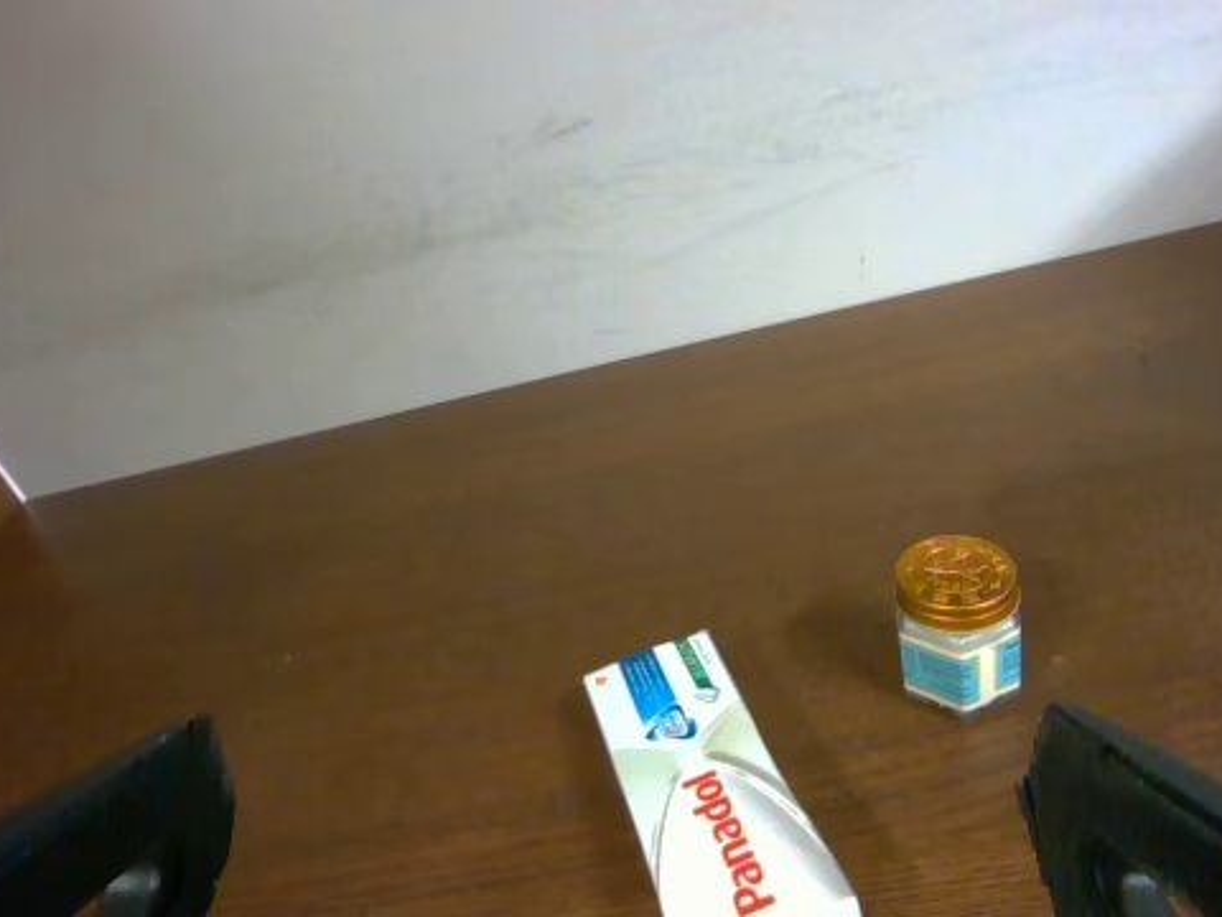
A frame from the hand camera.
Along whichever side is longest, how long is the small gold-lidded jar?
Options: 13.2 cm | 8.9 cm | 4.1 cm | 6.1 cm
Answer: 6.1 cm
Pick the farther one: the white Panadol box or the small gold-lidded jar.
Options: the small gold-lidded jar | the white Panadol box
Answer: the small gold-lidded jar
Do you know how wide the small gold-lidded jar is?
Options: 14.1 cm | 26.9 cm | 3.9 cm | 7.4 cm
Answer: 3.9 cm
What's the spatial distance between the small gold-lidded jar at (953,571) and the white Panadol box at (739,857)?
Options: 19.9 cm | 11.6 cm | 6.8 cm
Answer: 11.6 cm
